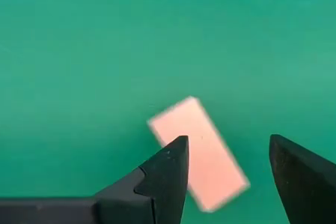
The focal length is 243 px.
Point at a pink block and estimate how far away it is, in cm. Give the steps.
Pixel: (199, 152)
Opposite edges: (170, 107), (228, 201)
Apparent span = sqrt((228 - 170)**2 + (201 - 107)**2) = 110 px
Physical span ~ 6.4 cm
Depth = focal length * physical span / apparent span = 243 * 6.4 / 110 = 14.1 cm
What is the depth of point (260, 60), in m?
0.170
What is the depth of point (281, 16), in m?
0.175
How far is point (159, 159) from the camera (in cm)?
7.9
